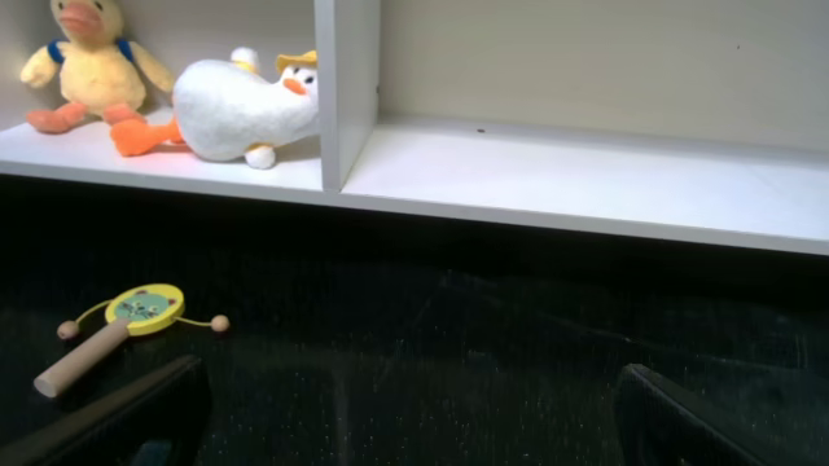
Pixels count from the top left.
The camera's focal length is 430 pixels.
> Whether the yellow plush duck seen at x=86, y=69 is to the gripper's right.
No.
> What about the white plush duck seen at x=246, y=109, within 5 in of the jaw tips?
No.
> Forward gap along the tool axis between gripper tips and the yellow plush duck seen at x=86, y=69? I need it in inches.
Approx. 12.8 in.
